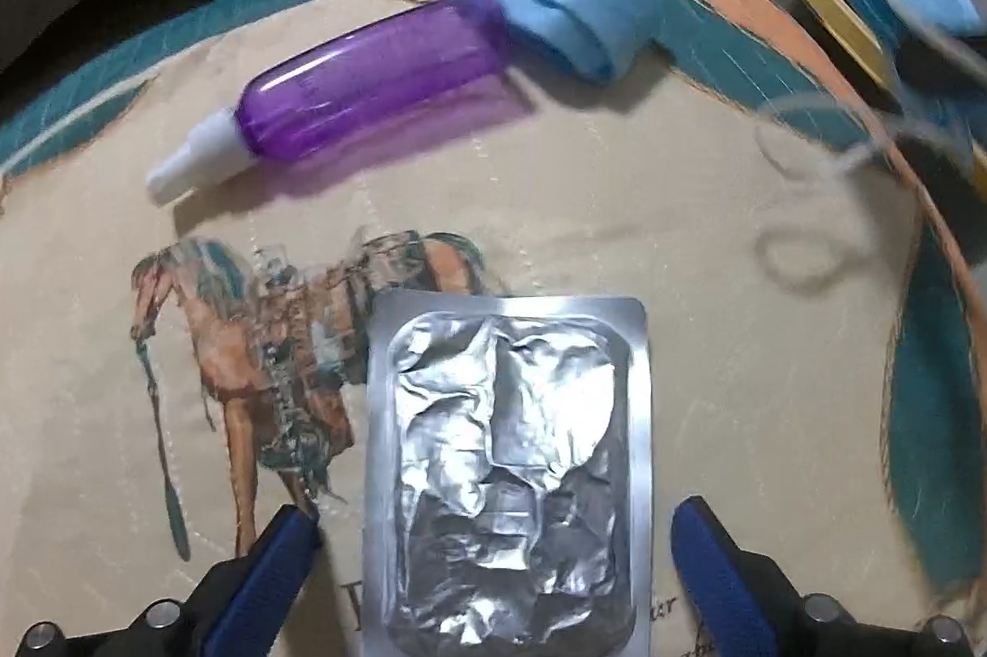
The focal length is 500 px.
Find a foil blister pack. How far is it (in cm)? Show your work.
Pixel: (509, 413)
Edges: (367, 485), (650, 491)
Size in the image = √((650 − 367)² + (491 − 485)²) = 283 px
Actual size ≈ 6.9 cm
Depth = focal length × actual size / size in the image = 500 × 6.9 / 283 = 12.2 cm
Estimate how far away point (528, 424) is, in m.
0.118
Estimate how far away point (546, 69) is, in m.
0.154
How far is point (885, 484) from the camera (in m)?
0.113
